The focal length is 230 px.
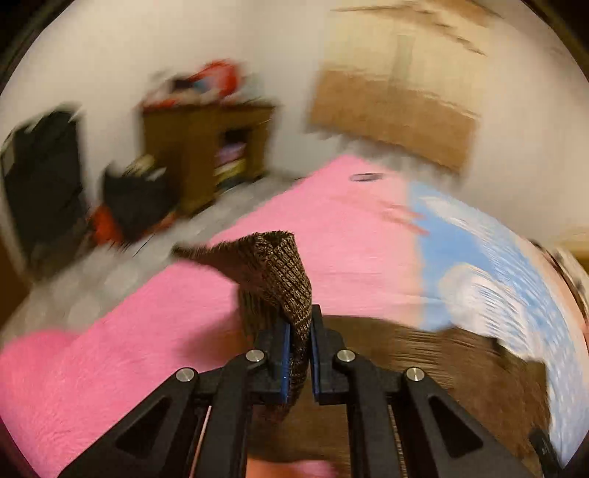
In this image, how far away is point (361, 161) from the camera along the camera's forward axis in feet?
3.410

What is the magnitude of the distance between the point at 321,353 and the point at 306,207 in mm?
411

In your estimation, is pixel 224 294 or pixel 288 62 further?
pixel 288 62

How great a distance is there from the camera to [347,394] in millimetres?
61

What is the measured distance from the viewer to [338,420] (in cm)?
14.9

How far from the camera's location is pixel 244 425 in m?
0.045

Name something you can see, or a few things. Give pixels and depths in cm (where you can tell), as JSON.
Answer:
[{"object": "pink blanket", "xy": [110, 368]}, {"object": "sleeve", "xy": [274, 279], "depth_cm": 9.7}]

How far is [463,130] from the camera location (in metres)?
1.253

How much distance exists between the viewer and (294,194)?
1.686ft

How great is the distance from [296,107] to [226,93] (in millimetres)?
645

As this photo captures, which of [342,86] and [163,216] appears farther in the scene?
[342,86]

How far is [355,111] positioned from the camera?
154.8 cm

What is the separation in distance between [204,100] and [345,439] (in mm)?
1785

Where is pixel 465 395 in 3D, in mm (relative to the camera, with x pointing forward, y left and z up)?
(164, -193, -164)

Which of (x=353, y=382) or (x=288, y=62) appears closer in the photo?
(x=353, y=382)

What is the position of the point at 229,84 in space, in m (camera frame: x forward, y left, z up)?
(1.454, 0.572, 1.433)

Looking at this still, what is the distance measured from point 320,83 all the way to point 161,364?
6.824ft

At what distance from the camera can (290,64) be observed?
152.7 cm
